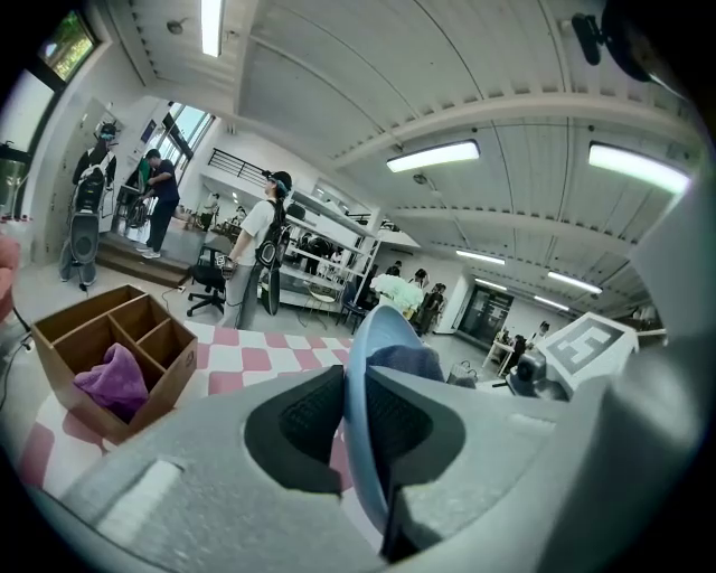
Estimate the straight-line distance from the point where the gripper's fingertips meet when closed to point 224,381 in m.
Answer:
0.305

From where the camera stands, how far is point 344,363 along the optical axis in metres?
0.486

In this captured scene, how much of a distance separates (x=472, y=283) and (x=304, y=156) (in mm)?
6388

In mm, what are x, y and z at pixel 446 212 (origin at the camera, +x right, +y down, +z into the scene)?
(1892, -1460, 3029)

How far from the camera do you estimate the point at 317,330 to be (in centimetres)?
249.2

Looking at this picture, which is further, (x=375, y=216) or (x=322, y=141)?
(x=375, y=216)

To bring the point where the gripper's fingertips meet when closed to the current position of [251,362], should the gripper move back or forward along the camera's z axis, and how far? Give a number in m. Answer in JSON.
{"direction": "forward", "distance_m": 0.216}

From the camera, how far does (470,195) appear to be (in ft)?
7.614

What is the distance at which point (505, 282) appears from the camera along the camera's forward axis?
4.587 meters

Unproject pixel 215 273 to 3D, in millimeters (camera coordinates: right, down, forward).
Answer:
(-1528, -114, 1570)

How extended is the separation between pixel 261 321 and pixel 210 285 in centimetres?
80.3

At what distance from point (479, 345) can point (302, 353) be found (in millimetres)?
6674

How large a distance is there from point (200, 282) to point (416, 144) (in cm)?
300.8

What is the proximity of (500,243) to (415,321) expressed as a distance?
3.082 m

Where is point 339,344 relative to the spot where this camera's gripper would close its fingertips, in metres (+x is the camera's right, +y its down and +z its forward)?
(-0.059, 0.168, 0.489)

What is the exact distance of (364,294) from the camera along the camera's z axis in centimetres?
390.7

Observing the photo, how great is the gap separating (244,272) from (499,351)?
6368 mm

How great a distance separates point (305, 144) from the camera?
8.075 ft

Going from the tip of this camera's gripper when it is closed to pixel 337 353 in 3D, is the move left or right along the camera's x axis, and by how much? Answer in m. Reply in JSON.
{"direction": "left", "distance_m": 0.061}

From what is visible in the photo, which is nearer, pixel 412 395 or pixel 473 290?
pixel 412 395

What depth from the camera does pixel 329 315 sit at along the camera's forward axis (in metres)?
3.409

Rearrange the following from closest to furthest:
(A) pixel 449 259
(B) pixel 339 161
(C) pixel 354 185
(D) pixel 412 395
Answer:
(D) pixel 412 395 < (B) pixel 339 161 < (C) pixel 354 185 < (A) pixel 449 259

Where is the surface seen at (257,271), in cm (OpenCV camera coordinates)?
(-83.2, -10.9, 136.0)

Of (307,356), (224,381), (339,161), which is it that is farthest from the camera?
(339,161)

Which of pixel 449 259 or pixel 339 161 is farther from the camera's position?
pixel 449 259

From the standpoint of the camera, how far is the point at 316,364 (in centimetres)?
42.7

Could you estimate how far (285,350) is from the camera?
16.84 inches
